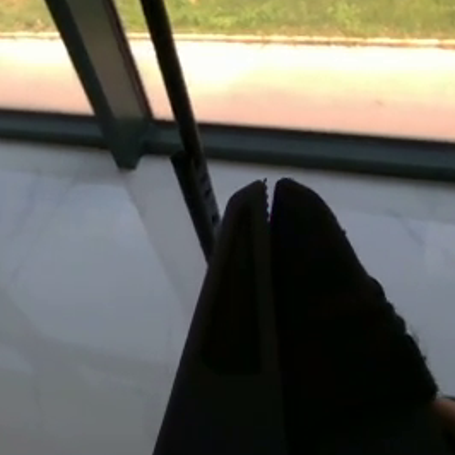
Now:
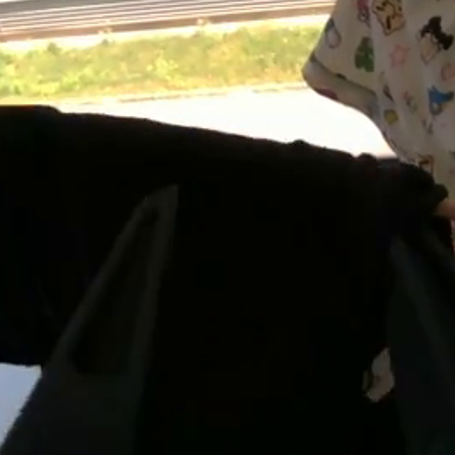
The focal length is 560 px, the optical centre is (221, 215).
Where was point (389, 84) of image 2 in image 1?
out of view
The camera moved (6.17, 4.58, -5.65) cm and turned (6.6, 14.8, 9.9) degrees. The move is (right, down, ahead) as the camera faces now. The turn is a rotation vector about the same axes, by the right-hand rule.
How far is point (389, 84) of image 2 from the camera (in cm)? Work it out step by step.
Same point in image 1: out of view, so can't triangulate
Depth: about 64.0 cm
